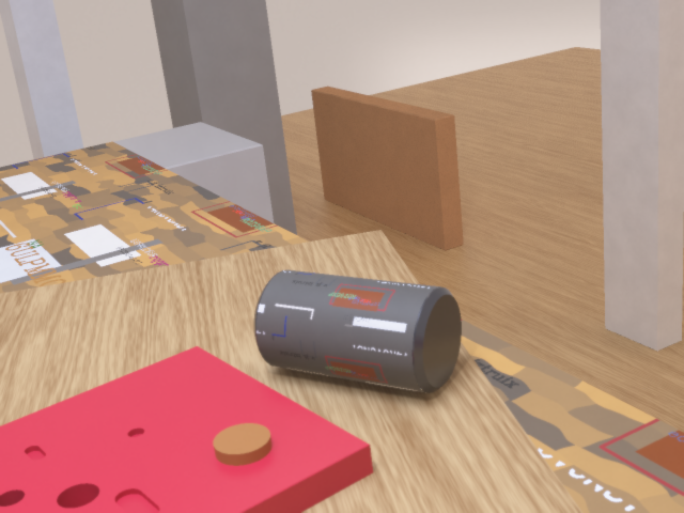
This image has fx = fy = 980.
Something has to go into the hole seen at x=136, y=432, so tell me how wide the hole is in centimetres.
1
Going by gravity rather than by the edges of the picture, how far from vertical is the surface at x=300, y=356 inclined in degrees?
15
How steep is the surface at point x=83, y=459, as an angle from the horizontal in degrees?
0
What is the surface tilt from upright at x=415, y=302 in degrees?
67
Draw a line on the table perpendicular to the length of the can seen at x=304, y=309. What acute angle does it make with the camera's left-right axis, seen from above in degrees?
58
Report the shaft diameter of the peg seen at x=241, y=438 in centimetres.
3
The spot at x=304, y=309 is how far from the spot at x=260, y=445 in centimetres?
11
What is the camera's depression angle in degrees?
21
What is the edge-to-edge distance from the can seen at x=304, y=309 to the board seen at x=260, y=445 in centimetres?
2
